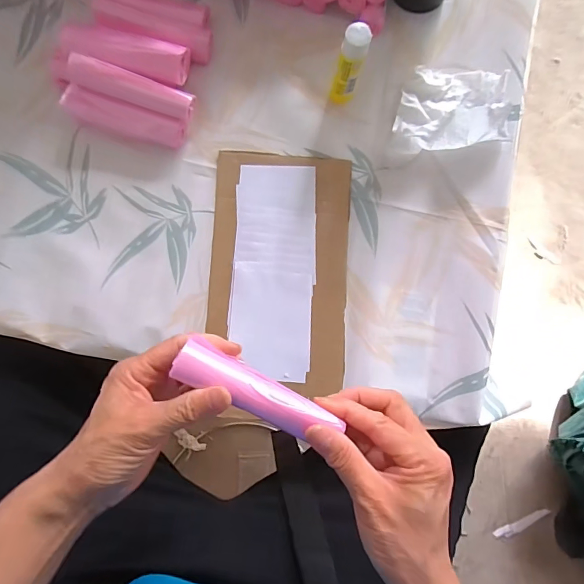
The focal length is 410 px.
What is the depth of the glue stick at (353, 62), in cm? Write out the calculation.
Endpoints: (362, 21), (338, 104)
True span ≈ 8.5 cm
Apparent span = √((362 − 338)² + (104 − 21)²) = 86 px
Distance from the camera = focal length × true span / apparent span = 410 × 8.5 / 86 = 40.5 cm
